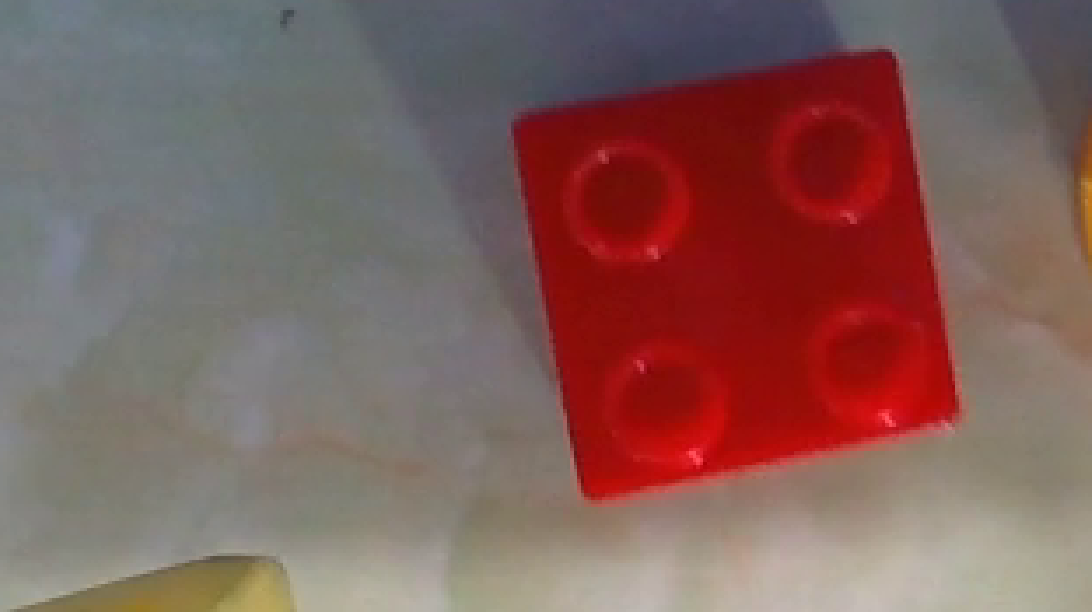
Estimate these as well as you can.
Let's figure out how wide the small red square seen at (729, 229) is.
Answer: About 3.0cm.
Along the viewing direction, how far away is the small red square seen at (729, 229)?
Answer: 10.7cm, roughly.
